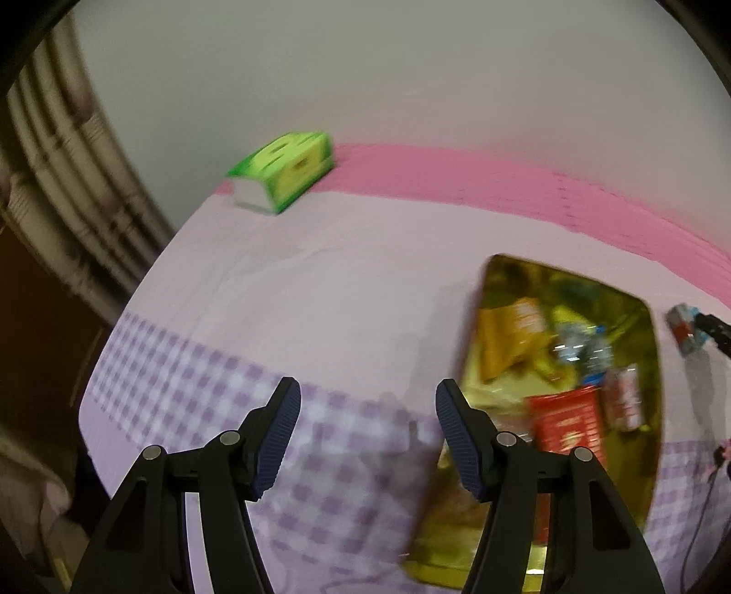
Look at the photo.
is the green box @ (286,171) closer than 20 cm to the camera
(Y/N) N.
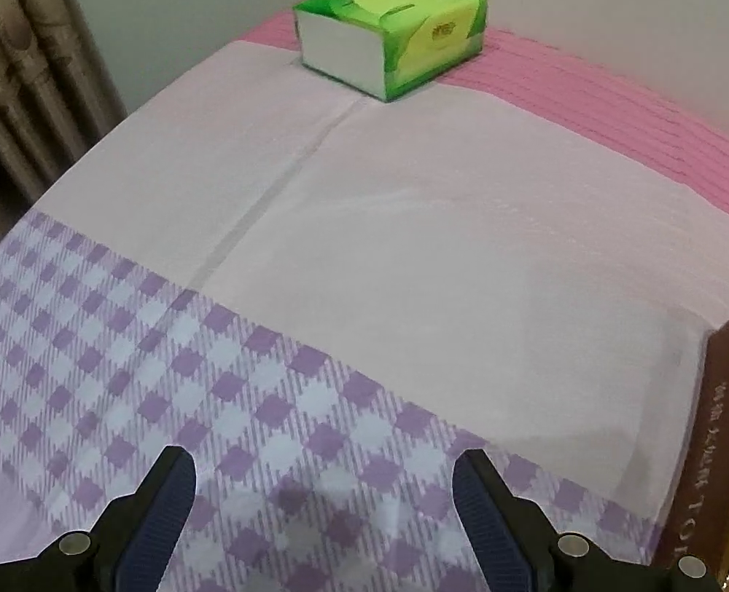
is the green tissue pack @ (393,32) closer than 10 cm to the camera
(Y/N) N.
